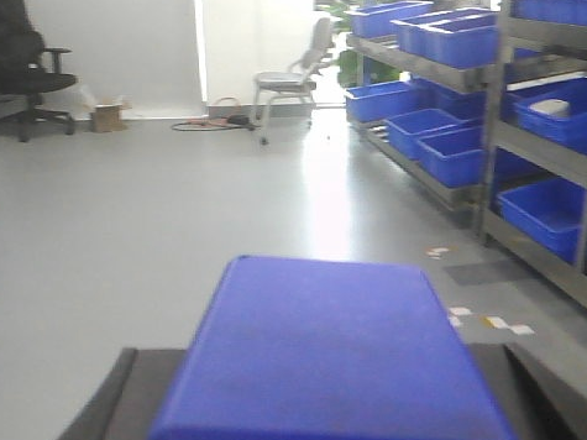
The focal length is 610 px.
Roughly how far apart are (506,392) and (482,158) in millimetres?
2560

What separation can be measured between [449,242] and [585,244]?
760 mm

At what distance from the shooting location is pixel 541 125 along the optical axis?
80.58 inches

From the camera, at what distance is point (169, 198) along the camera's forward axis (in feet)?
10.689

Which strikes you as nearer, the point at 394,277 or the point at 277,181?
the point at 394,277

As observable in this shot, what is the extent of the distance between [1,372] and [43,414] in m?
0.273

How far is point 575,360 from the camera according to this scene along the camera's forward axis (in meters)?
1.812

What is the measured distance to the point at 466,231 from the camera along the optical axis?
275.8 cm

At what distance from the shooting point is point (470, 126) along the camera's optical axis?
9.494 ft

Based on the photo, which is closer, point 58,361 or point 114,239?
point 58,361

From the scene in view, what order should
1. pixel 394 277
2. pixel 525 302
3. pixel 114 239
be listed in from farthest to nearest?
pixel 114 239 > pixel 525 302 > pixel 394 277

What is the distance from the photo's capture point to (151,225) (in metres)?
2.911

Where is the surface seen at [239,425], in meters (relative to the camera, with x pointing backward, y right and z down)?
(-0.070, -0.006, 0.024)

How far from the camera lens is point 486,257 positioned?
2.505 metres

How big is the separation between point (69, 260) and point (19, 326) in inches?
20.55

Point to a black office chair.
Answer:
(10, 56)

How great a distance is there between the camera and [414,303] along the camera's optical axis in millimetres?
98

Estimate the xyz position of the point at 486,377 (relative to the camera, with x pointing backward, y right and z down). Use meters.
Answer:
(-0.095, 0.030, 0.025)
